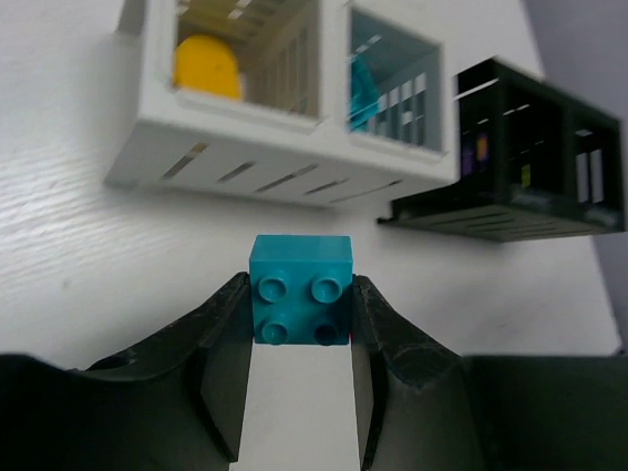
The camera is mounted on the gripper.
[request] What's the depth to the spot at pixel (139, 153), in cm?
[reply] 22.0 centimeters
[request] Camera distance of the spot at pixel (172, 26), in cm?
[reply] 18.4 centimeters
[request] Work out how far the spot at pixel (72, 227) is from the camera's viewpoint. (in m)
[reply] 0.273 meters
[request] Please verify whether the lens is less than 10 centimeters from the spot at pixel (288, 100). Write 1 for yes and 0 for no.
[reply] 0
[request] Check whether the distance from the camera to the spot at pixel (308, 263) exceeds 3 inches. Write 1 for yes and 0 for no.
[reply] 1
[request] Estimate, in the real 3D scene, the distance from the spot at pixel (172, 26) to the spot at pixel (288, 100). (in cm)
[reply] 8.4 centimeters
